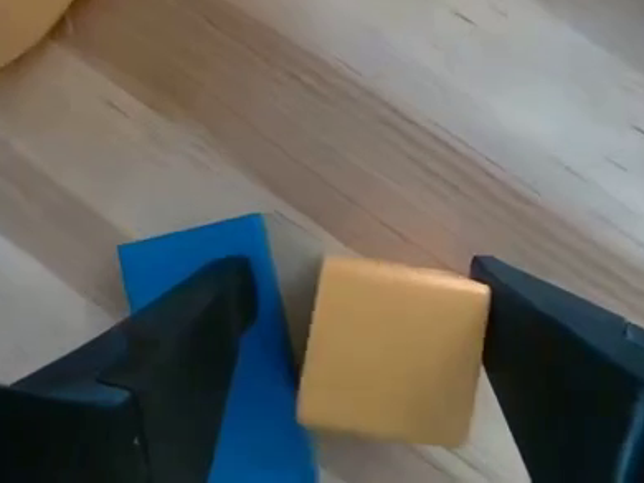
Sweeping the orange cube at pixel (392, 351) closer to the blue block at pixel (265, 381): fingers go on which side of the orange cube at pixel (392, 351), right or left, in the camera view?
Right.

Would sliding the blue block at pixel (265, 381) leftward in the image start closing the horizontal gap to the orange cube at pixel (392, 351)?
No.

